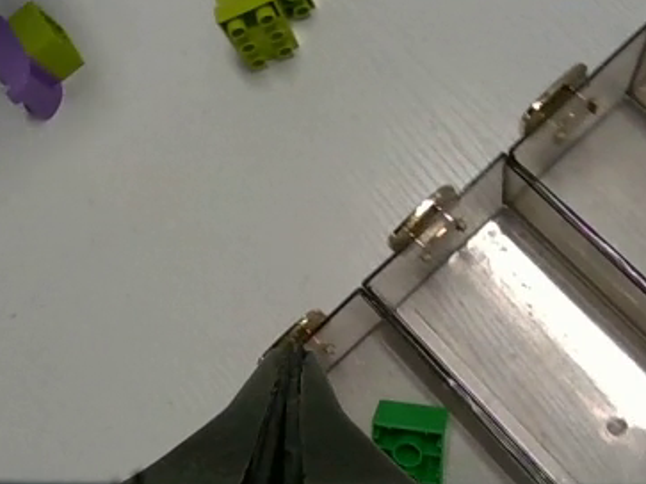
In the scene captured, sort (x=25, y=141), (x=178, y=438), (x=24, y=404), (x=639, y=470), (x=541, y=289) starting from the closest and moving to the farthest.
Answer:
(x=639, y=470) → (x=541, y=289) → (x=178, y=438) → (x=24, y=404) → (x=25, y=141)

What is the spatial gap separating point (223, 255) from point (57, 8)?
0.665ft

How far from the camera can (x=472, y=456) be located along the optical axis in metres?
0.317

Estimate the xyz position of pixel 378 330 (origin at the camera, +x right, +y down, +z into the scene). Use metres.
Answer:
(0.027, 0.044, 0.343)

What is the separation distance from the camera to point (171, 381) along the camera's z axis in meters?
0.362

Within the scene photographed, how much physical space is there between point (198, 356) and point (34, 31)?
0.687ft

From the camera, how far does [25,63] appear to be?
1.309ft

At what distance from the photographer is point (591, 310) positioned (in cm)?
32.2

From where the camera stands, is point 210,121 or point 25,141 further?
point 25,141

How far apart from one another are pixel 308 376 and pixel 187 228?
0.883 ft

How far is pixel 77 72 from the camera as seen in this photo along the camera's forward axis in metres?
0.427

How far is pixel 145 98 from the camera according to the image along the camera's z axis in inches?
16.18

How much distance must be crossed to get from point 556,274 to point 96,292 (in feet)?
0.798

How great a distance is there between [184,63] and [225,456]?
355 mm

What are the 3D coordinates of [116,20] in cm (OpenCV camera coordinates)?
(-12.5, -13.4, 43.0)

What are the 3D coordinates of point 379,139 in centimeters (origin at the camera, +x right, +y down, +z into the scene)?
(3.0, -5.3, 36.9)

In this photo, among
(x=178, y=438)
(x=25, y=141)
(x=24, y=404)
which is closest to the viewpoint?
(x=178, y=438)

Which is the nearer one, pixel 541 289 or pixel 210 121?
pixel 541 289

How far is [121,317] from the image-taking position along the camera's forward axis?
0.379 meters

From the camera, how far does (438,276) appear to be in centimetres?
34.3

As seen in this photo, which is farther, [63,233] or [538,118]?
[63,233]

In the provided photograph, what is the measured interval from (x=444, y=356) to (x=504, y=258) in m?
0.056

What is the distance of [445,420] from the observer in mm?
296
